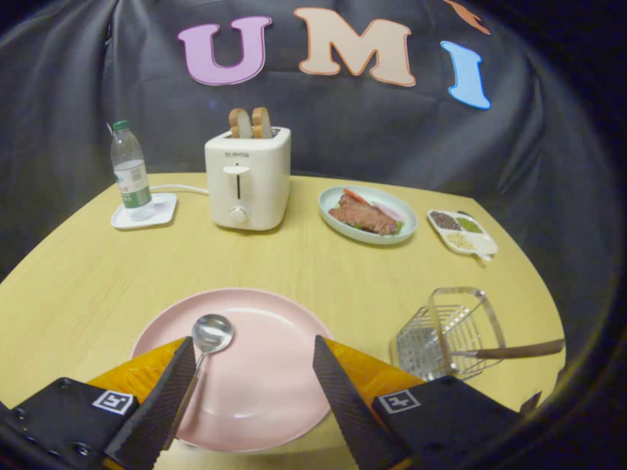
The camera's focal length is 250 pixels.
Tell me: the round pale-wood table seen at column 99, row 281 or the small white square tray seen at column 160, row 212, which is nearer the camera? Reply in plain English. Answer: I'd say the round pale-wood table.
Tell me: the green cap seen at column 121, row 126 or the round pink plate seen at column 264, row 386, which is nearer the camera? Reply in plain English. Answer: I'd say the round pink plate.
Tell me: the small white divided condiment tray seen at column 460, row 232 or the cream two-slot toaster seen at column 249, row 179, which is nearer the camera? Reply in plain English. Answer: I'd say the cream two-slot toaster.
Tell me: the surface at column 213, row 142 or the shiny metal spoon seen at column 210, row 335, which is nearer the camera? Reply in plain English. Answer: I'd say the shiny metal spoon seen at column 210, row 335.
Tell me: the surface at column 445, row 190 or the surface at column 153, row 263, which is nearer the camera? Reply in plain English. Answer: I'd say the surface at column 153, row 263.
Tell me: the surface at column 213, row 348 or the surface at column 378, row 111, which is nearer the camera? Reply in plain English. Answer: I'd say the surface at column 213, row 348.
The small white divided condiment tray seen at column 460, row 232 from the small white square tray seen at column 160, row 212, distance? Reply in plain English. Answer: It comes to 635 mm.
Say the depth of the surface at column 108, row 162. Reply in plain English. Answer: I'd say 643 mm.
